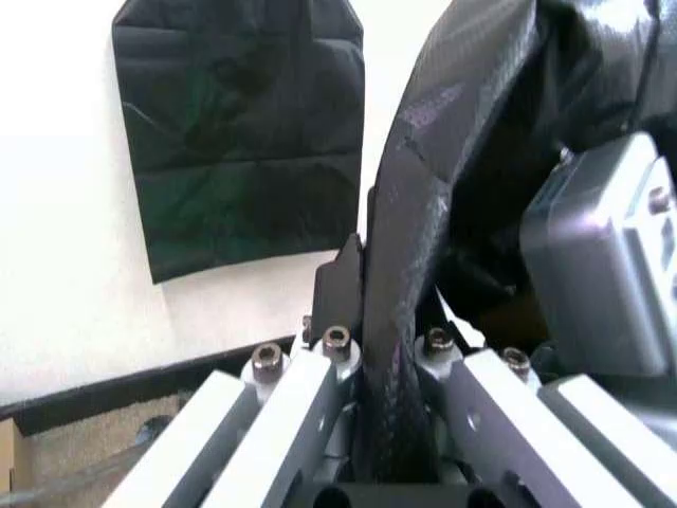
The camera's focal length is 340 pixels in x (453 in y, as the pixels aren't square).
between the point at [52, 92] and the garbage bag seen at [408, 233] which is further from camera Looks like the point at [52, 92].
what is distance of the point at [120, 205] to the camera Close to 45.0 cm.
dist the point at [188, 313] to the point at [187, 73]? Approximately 28.8 cm.
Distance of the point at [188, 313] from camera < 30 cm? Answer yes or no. no
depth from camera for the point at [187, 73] Roughly 39.9 cm.
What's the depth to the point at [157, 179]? 42.6 cm.
